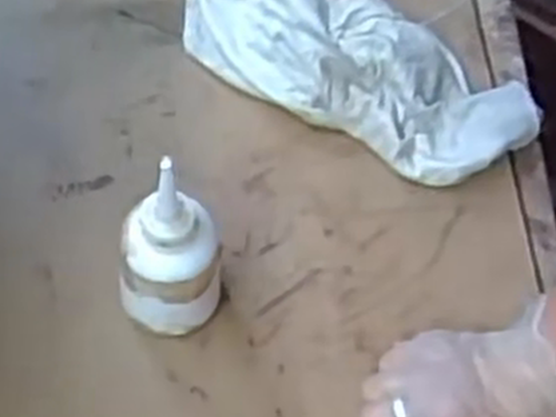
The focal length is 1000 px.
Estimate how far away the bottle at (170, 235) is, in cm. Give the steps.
Edges: (166, 155), (166, 335)
Physical size ≈ 10.3 cm
Apparent size = 335 - 155 = 180 px
Depth = focal length · physical size / apparent size = 1000 · 10.3 / 180 = 57.2 cm
